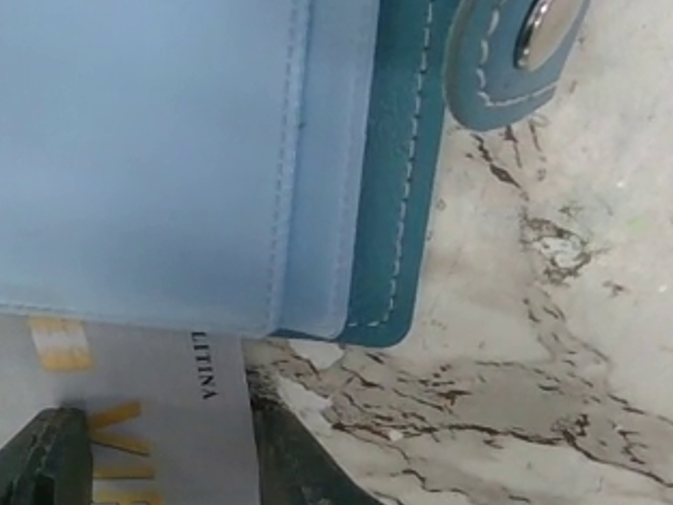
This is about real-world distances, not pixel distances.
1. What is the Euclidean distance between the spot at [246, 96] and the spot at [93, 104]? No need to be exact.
19 millimetres
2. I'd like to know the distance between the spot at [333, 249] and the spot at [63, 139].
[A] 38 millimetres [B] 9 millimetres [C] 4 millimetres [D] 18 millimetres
[A] 38 millimetres
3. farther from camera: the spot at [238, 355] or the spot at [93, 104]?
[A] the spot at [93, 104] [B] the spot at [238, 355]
[B] the spot at [238, 355]
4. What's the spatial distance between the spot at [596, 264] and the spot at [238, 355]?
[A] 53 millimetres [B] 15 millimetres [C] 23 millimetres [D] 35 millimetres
[A] 53 millimetres
